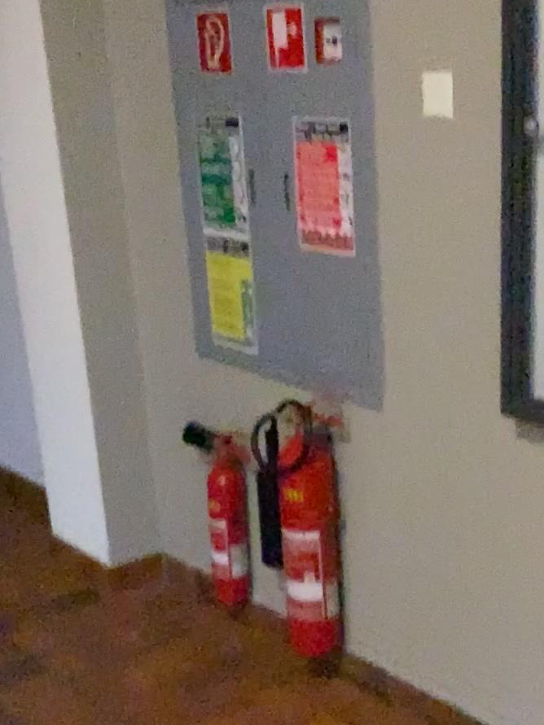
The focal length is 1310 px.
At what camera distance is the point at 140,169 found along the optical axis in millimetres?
3731

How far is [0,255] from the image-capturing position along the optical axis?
4533mm

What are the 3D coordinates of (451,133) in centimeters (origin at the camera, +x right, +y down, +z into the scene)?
(36, -45, 267)

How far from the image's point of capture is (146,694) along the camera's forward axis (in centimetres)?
337

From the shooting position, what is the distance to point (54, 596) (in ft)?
13.2

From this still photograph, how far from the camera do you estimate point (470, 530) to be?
9.46 ft

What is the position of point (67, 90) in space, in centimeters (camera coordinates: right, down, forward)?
(-57, -75, 376)

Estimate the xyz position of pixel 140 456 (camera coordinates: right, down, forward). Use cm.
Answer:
(-40, 29, 398)

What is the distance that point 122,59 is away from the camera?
3.68 m

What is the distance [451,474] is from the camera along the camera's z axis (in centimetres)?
290

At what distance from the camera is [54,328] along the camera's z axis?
3949mm

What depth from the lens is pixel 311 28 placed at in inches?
117
